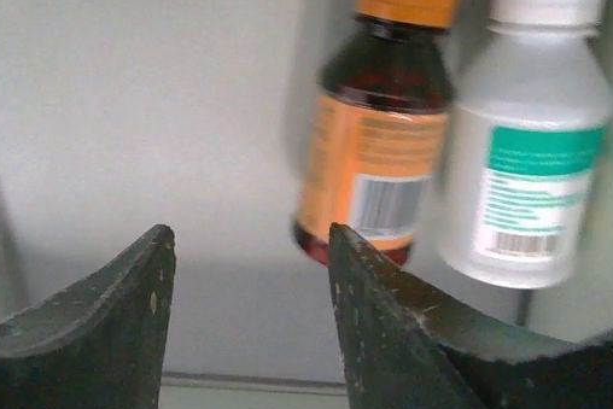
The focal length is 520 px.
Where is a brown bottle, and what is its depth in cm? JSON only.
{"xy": [377, 112], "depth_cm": 15.6}
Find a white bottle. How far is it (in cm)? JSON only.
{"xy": [527, 123], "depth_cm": 15.2}
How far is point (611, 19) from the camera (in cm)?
15.5
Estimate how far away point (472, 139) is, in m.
0.163
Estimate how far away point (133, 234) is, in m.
0.238
